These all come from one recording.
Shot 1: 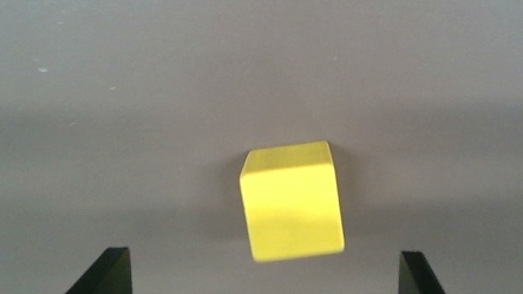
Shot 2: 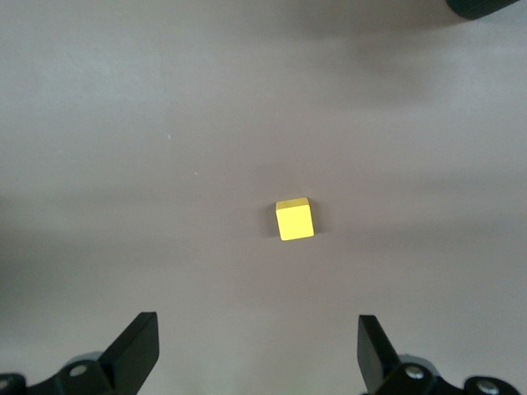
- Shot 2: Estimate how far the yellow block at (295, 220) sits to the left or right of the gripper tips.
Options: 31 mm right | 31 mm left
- 31 mm right
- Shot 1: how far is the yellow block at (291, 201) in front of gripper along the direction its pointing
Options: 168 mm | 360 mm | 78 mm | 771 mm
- 78 mm
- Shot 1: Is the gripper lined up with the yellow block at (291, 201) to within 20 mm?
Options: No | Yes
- Yes
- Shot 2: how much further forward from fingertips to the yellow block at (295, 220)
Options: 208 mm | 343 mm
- 343 mm
